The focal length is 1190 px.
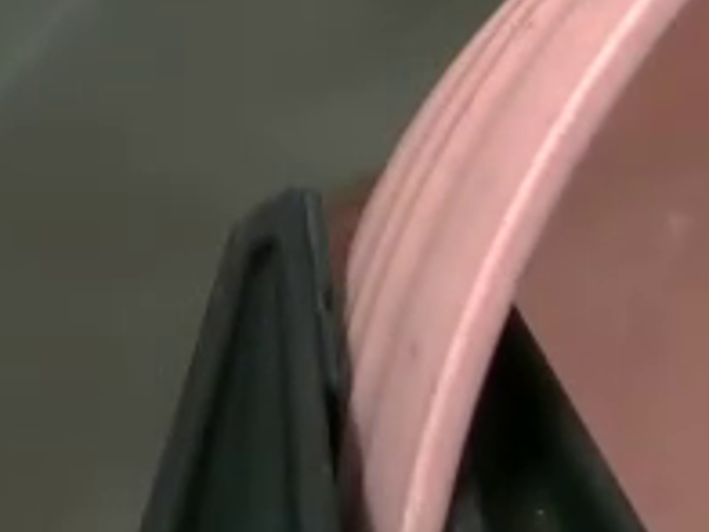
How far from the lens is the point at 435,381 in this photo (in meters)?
0.08

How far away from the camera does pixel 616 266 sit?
14.7cm

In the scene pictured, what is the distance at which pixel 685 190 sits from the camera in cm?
14.7

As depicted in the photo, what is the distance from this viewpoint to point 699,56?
0.14 metres

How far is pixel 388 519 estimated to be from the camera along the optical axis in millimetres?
80

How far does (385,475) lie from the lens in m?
0.08

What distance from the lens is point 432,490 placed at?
0.256ft
